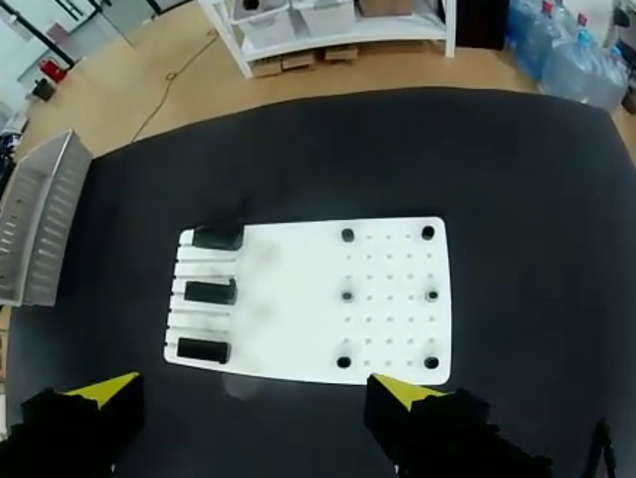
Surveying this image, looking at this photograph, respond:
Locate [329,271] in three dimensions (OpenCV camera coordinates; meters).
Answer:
(0.011, 0.031, 0.296)

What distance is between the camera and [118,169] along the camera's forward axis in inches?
17.04

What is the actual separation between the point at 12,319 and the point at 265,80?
1582 mm

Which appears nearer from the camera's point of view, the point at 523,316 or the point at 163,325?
the point at 523,316

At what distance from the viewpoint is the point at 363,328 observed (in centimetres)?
27.1

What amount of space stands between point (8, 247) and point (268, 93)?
1383 millimetres

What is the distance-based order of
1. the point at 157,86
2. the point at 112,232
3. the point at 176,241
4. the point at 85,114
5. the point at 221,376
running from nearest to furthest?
the point at 221,376
the point at 176,241
the point at 112,232
the point at 157,86
the point at 85,114

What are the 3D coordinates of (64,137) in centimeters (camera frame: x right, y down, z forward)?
(-46.6, -21.4, 41.8)

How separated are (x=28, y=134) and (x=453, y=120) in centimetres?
417.8

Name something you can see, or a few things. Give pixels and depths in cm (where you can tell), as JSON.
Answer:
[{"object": "board", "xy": [300, 315], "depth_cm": 28.6}, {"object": "grey box", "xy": [31, 222]}]

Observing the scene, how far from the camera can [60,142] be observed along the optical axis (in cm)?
42.2

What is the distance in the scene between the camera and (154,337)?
312 millimetres

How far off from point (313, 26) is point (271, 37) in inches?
8.90

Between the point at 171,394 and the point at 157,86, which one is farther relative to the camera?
the point at 157,86

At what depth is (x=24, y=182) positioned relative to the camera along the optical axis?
449 millimetres

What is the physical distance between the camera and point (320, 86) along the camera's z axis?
1.426 m

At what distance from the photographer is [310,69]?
149.1 centimetres

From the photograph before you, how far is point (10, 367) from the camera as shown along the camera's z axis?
34.0cm
